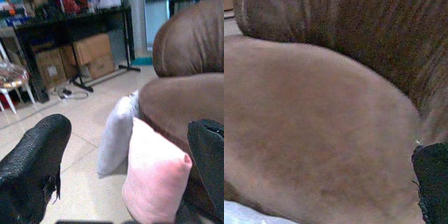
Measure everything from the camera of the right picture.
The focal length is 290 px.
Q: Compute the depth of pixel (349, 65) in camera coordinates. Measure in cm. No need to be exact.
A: 77 cm
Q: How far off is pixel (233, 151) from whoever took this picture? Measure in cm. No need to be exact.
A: 47 cm
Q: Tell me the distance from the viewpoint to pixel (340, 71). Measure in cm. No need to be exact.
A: 72 cm
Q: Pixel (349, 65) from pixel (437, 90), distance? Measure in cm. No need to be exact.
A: 28 cm
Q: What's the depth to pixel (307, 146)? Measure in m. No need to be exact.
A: 0.49 m
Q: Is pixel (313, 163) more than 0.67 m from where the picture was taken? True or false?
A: false
